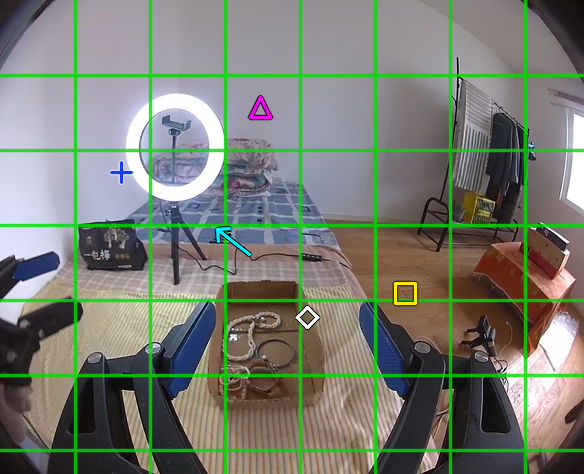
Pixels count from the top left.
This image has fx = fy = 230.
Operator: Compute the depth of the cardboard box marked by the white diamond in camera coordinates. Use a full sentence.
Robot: The cardboard box marked by the white diamond has a depth from the camera of 16 in.
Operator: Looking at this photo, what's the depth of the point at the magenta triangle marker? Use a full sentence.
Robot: Relative to the camera, the point at the magenta triangle marker sits at a depth of 57 in.
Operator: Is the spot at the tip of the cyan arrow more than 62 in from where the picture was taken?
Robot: no
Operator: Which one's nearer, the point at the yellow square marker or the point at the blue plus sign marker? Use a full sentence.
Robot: In the comparison between the point at the yellow square marker and the point at the blue plus sign marker, the closer to the camera is the point at the blue plus sign marker.
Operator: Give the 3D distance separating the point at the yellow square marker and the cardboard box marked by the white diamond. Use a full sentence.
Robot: The cardboard box marked by the white diamond lies at a distance from the point at the yellow square marker of about 35 in.
